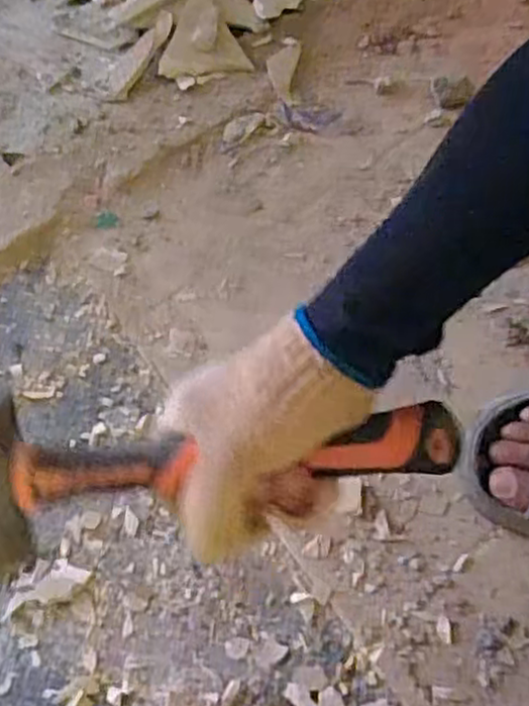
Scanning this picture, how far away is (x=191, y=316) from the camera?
0.674m

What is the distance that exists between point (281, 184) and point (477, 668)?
451 mm

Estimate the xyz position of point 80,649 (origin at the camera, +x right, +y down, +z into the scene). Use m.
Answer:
(-0.140, 0.216, 0.564)

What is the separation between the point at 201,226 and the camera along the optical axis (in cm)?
71.1

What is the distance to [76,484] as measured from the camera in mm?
404

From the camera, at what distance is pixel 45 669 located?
22.03 inches

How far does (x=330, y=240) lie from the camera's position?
70.5 cm

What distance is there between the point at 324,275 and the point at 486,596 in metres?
0.294

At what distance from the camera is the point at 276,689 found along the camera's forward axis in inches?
21.87

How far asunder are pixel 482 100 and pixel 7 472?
0.324 metres

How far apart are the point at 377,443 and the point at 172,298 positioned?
0.334 metres

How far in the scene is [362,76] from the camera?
2.658ft

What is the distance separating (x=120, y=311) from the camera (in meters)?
0.681

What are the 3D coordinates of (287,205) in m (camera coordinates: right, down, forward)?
(0.023, -0.155, 0.722)

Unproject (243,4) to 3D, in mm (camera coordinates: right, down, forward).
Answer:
(-24, -425, 809)

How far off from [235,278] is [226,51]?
0.984ft

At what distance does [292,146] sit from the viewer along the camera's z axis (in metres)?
0.760

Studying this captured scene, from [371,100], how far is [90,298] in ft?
1.286
